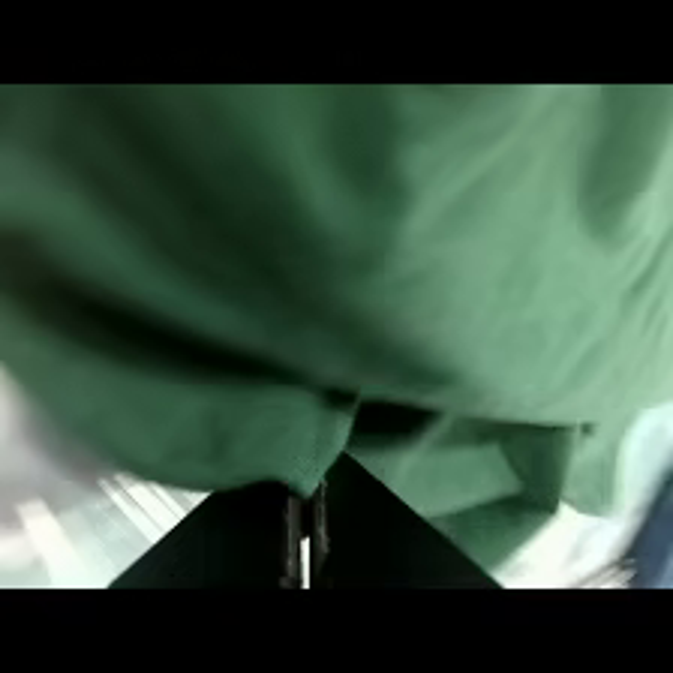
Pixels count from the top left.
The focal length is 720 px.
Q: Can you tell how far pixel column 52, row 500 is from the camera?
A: I'd estimate 134 mm.
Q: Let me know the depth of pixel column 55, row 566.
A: 143 mm from the camera.
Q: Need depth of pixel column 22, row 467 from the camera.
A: About 126 mm from the camera.
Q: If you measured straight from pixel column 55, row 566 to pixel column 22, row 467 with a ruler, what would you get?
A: Looks like 28 mm.
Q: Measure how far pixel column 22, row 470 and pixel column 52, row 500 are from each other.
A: Straight line: 10 mm.
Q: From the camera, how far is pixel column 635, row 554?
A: It's about 580 mm away.
